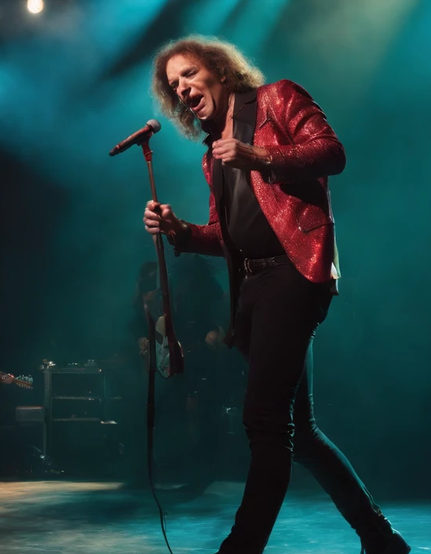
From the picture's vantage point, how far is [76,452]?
25.2 feet

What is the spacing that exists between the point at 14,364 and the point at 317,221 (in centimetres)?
902

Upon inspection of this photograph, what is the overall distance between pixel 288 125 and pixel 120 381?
5.39 meters

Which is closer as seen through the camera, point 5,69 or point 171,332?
point 171,332

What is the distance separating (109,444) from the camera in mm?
7678

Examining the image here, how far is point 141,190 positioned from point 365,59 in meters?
3.54

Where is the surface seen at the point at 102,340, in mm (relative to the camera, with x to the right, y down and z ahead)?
(-1533, 851, 10148)

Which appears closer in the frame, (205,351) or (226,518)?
(226,518)

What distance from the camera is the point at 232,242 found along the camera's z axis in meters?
2.45

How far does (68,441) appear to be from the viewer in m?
7.71

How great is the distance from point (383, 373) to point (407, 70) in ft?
10.3

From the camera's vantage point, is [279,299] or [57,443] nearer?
[279,299]

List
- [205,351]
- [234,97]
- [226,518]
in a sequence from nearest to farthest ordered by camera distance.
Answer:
1. [234,97]
2. [226,518]
3. [205,351]

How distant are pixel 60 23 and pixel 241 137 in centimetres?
756

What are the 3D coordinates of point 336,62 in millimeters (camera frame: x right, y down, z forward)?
(1346, -2392, 7996)

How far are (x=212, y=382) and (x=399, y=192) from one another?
286 cm

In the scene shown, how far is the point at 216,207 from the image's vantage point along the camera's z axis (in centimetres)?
254

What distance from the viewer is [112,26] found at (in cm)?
913

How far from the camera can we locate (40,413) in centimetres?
787

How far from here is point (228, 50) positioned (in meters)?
2.63

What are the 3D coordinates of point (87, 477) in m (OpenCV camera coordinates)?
(-1.16, 1.81, 6.93)

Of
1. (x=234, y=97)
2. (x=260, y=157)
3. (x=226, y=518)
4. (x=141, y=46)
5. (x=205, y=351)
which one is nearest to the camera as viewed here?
(x=260, y=157)

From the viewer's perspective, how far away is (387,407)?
23.1 feet
